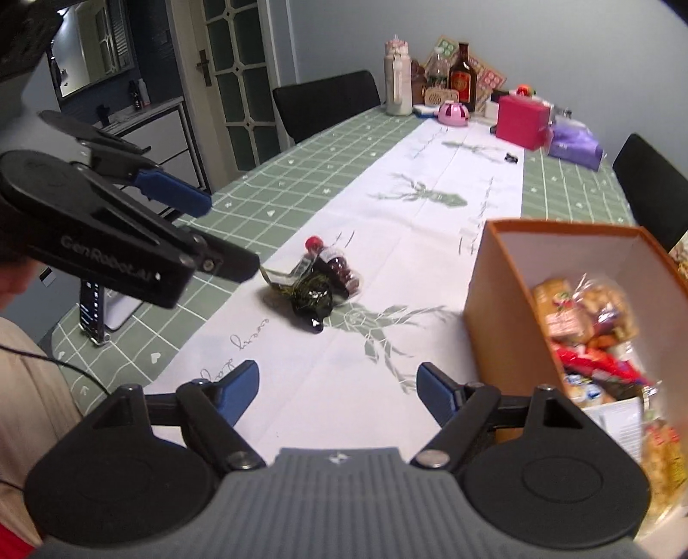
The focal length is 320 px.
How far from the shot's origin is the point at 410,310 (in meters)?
0.33

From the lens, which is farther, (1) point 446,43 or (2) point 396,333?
(1) point 446,43

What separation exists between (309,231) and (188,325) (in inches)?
8.21

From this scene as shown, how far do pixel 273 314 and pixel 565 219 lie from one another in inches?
18.97

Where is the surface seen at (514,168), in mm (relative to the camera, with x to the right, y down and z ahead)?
(367, -257, 573)

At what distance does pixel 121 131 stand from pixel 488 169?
185.2 centimetres

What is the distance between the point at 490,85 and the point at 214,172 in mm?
1783

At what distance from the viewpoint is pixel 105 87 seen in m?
1.43

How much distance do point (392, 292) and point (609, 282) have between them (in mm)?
272

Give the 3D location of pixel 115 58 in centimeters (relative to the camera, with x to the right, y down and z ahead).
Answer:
(-159.4, -165.5, 140.7)

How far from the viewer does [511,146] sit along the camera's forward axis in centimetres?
66.8

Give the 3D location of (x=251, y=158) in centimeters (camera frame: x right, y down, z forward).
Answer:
(-56.0, -83.9, 187.8)

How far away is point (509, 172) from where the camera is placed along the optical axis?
0.56 metres

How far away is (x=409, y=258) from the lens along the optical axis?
389 mm

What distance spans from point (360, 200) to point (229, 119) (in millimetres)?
1695

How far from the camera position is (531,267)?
0.27 meters

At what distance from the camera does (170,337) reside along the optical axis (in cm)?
32.9

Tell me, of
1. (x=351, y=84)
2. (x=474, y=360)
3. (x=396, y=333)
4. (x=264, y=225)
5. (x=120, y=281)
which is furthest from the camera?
(x=351, y=84)

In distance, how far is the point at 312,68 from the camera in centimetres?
114.2

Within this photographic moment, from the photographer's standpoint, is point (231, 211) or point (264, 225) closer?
point (264, 225)

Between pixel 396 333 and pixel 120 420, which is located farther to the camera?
pixel 396 333

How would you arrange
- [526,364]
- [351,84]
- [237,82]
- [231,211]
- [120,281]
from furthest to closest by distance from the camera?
1. [237,82]
2. [351,84]
3. [231,211]
4. [526,364]
5. [120,281]

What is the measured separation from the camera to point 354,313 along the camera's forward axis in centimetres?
33.4
